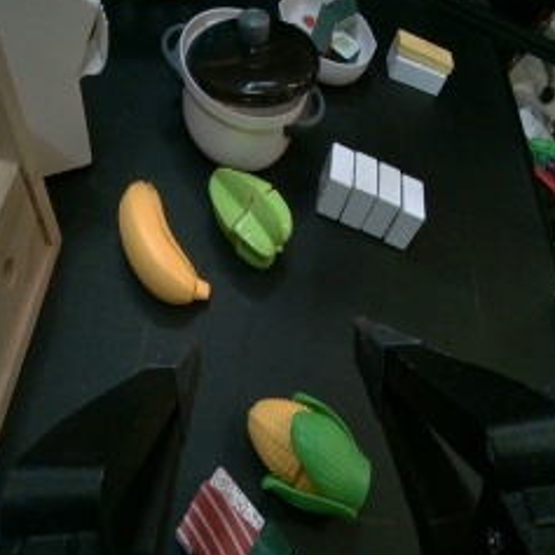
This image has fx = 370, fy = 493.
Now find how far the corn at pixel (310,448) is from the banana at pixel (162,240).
About 15.3 cm, straight-line.
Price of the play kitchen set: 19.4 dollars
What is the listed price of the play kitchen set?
The play kitchen set is listed at 19.4 dollars.
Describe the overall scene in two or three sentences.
Several toy food items and a pot with a dark lid are spread out on a black surface. Two dark gripper fingers reach in from the lower left and lower right. A white bowl, some white blocks and part of a light wooden object are also in view.
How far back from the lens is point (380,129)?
Estimated at 45.4 cm.
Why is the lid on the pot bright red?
The lid on the pot is not bright red; it is dark, close to black.
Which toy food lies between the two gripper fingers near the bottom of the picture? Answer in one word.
Corn
